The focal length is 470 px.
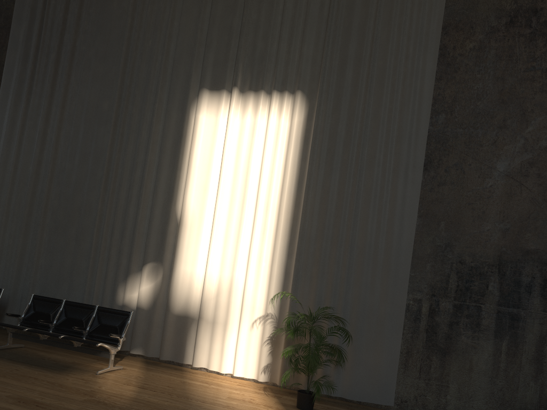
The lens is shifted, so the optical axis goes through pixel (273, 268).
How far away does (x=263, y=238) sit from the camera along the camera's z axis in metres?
7.07

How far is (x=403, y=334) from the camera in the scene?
6556 mm

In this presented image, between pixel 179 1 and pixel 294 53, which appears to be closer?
pixel 294 53

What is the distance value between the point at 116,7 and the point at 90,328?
5.55 metres

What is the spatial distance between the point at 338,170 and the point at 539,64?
2979mm

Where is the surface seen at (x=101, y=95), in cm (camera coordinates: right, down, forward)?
(-297, -299, 809)

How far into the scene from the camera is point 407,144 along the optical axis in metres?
6.55

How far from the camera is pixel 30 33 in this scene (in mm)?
8685

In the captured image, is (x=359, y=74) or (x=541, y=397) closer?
(x=541, y=397)

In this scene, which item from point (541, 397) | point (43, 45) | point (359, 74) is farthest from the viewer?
point (43, 45)

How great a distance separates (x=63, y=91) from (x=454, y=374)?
789cm

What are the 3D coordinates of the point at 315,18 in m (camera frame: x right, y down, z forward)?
(0.64, -3.78, 7.09)

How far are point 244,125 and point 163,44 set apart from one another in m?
2.13

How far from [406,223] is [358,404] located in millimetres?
2630

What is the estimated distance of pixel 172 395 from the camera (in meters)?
5.73

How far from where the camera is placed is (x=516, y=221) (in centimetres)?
624

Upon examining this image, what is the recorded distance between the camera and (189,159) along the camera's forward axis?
7.46 metres

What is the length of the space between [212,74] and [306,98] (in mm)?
1634

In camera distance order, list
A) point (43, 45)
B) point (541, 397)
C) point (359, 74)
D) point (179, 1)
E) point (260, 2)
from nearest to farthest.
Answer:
point (541, 397) < point (359, 74) < point (260, 2) < point (179, 1) < point (43, 45)

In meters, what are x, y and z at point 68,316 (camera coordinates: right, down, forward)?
(-3.07, 0.72, 7.03)

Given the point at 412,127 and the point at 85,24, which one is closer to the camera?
the point at 412,127

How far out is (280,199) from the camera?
7028mm

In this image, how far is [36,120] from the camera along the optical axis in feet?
27.9
